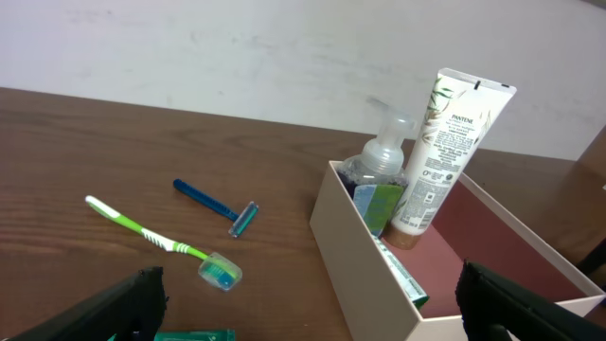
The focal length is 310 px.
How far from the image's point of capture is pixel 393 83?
0.637 m

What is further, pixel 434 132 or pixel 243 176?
pixel 243 176

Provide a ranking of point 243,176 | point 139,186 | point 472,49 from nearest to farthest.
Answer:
point 139,186, point 243,176, point 472,49

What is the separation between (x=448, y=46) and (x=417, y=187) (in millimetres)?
418

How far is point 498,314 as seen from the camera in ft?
0.246

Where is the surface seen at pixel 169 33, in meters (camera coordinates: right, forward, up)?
(-0.223, 0.499, 0.224)

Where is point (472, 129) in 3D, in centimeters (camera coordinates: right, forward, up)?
(16.9, 31.1, 4.2)

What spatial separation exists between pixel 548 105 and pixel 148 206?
0.913 meters

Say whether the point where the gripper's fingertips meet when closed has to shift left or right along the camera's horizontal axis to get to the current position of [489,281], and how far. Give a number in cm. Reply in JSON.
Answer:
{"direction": "right", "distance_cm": 5.0}

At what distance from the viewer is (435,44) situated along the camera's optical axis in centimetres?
60.6

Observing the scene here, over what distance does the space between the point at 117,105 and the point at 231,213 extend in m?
0.343

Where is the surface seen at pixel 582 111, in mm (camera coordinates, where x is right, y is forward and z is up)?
(726, 797, 156)

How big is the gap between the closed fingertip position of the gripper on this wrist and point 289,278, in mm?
224

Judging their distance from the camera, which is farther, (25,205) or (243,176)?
(243,176)

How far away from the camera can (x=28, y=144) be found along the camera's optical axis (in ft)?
1.283

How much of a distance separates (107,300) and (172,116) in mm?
530

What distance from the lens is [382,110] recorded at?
26.27 inches

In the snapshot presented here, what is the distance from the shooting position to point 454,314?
1.027 feet

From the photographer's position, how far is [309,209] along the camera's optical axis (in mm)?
409

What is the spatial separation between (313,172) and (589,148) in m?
0.887

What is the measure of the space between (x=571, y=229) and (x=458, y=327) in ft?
1.576

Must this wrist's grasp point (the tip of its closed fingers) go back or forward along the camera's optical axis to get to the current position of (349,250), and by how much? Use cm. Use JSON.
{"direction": "forward", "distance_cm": 18.2}

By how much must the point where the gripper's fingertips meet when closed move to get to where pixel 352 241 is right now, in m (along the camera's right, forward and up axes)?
(0.043, 0.179, -0.029)

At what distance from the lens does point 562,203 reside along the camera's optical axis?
616 mm

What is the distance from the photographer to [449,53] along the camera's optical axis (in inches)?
24.59

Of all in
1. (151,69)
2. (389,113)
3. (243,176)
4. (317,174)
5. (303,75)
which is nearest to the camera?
(389,113)
